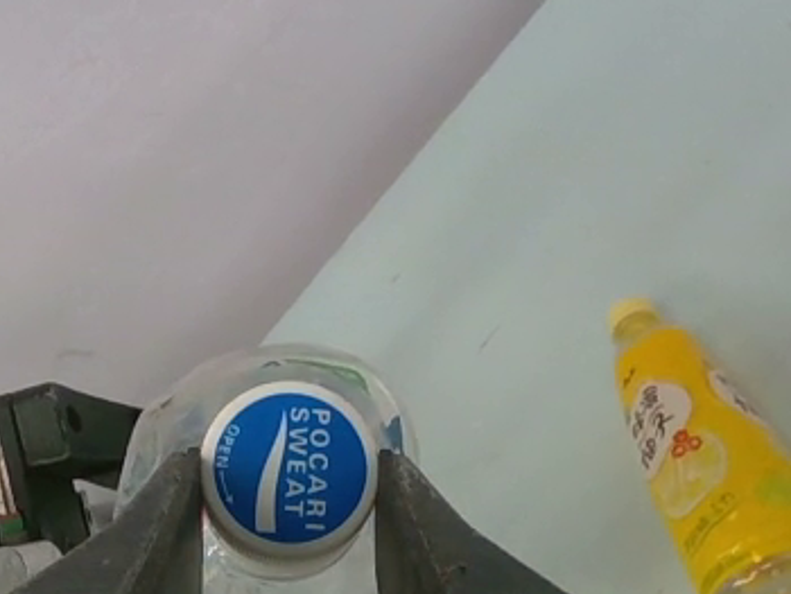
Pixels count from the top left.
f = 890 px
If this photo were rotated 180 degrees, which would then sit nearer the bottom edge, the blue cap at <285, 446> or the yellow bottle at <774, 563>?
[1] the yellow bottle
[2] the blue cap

2

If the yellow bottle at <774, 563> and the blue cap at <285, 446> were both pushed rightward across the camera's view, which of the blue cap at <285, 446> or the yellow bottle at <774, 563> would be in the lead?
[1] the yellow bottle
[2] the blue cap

1

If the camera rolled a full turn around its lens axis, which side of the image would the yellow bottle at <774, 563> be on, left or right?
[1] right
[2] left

1

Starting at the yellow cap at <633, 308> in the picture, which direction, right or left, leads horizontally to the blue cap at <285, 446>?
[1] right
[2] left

2

